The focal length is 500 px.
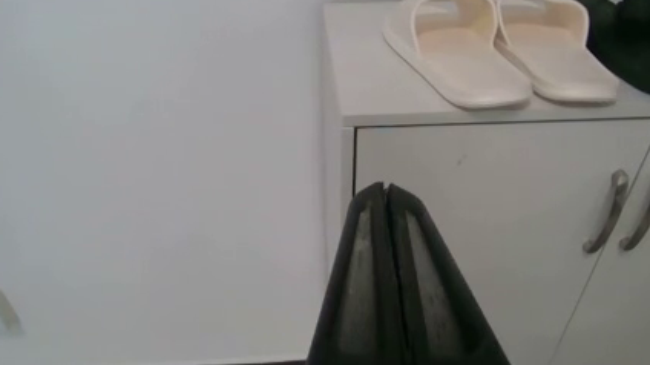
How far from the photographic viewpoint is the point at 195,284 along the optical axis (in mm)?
762

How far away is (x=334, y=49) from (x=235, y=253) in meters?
0.403

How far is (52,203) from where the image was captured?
66.0cm

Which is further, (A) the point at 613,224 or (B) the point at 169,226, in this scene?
(B) the point at 169,226

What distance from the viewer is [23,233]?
2.236 feet

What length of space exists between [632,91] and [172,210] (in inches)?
21.72

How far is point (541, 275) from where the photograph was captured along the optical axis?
17.50 inches

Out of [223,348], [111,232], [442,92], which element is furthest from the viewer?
[223,348]

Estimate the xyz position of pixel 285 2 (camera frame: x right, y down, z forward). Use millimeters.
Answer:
(-42, -193, 551)

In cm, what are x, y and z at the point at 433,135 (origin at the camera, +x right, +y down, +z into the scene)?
(7.4, -3.2, 34.3)

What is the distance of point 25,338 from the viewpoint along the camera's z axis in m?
0.797

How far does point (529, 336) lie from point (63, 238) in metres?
0.614

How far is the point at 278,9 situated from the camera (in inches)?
21.80

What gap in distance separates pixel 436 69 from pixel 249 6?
10.60 inches

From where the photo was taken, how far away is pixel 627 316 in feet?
1.614

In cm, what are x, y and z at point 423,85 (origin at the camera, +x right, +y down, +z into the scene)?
(7.2, -7.1, 36.5)

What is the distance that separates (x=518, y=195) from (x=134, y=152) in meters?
0.463

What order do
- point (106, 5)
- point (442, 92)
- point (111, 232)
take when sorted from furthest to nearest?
point (111, 232) > point (106, 5) > point (442, 92)

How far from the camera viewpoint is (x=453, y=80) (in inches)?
13.67

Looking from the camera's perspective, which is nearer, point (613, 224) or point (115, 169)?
point (613, 224)

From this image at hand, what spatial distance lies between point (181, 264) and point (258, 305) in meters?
0.146

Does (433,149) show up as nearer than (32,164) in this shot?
Yes

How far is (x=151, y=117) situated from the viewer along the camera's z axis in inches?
23.84
